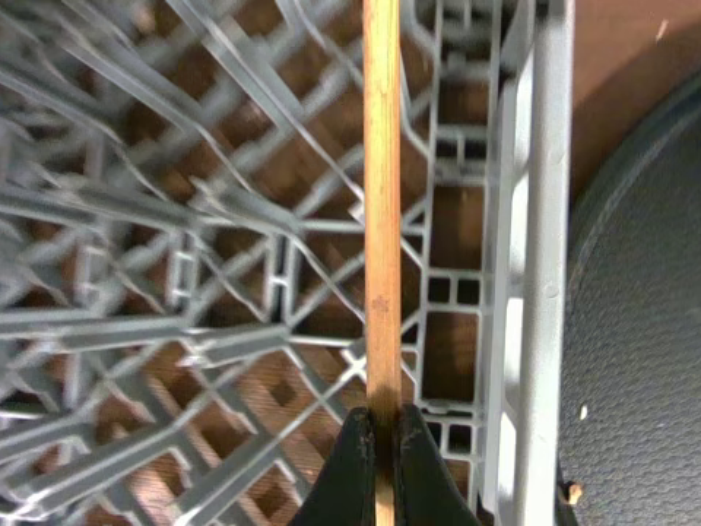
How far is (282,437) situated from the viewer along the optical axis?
233 mm

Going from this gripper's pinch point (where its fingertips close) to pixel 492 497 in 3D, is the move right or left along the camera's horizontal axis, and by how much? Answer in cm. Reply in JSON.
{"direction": "right", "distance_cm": 4.5}

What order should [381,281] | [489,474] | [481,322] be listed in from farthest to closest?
[481,322]
[489,474]
[381,281]

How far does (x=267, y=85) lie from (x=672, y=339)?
21.6cm

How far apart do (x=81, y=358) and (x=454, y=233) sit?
0.665ft

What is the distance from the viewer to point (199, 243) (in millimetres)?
247

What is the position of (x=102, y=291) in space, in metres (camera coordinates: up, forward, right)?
(-0.015, 0.255, -0.127)

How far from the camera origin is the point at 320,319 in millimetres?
238

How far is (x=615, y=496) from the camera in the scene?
209 millimetres

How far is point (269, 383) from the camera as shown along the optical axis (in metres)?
0.248

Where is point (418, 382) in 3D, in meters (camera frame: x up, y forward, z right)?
(-0.055, 0.219, 0.032)

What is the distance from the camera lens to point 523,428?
5.18 inches

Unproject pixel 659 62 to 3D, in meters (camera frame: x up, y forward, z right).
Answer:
(0.100, 0.222, 0.154)

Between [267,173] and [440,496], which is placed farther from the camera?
[267,173]

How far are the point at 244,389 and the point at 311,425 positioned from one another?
0.130ft

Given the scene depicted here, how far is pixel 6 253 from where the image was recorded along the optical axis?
273mm

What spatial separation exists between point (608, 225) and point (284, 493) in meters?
0.209

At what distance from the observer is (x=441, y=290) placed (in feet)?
0.732

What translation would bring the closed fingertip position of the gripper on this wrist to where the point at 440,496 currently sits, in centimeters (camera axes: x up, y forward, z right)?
(0.4, -3.5, 0.5)

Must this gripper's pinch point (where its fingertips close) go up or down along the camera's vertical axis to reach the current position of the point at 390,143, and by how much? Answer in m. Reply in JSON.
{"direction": "up", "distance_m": 0.056}

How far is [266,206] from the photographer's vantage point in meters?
0.212

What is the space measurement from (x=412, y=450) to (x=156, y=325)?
18.2 centimetres

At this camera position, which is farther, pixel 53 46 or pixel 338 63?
pixel 53 46

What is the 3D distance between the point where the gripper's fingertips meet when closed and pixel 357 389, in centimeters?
14.3

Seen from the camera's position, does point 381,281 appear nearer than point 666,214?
Yes

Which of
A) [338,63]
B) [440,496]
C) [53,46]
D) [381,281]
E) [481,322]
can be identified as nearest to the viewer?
[440,496]

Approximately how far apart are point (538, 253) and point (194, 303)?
17.5cm
